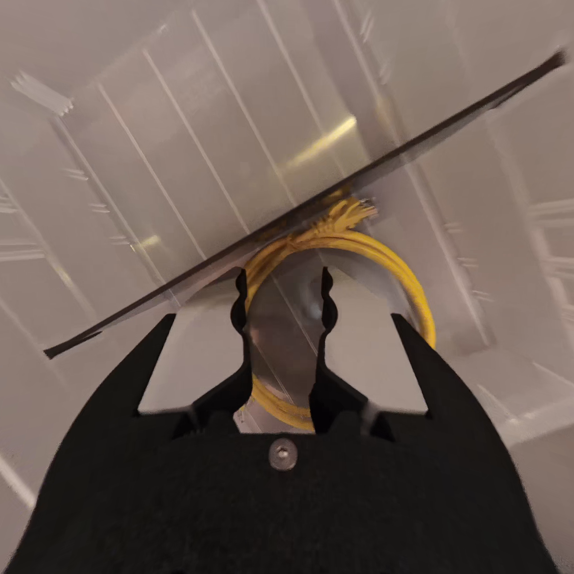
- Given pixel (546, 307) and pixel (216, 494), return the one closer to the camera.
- pixel (216, 494)
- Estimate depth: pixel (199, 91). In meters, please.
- 0.143 meters
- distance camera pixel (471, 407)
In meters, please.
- 0.061 meters
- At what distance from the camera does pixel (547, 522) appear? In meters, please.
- 0.189 meters
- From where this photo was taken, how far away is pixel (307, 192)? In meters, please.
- 0.151 meters
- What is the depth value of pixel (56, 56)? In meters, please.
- 0.132 meters
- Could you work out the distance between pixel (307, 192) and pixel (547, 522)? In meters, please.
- 0.312 meters
